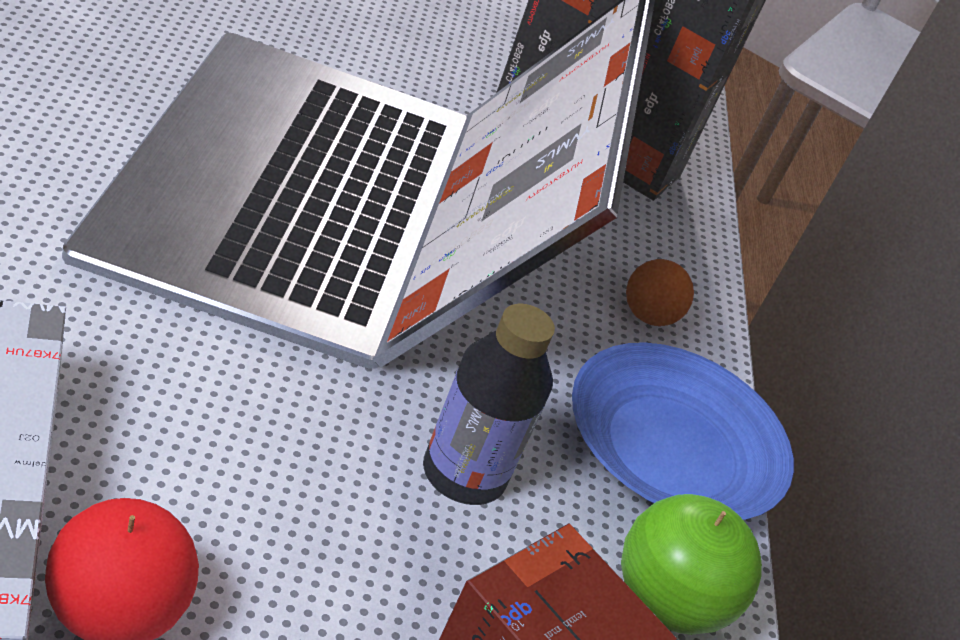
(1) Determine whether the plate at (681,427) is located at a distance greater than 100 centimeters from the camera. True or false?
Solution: False.
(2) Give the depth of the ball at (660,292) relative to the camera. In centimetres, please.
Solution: 89.7 centimeters from the camera.
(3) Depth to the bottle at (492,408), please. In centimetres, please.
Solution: I'd estimate 70.0 centimeters.
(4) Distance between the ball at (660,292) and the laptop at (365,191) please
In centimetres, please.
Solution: I get 22.8 centimeters.
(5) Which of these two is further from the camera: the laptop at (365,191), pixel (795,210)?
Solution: The more distant is pixel (795,210).
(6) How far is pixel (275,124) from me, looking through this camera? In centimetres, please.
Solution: Roughly 96.0 centimeters from the viewpoint.
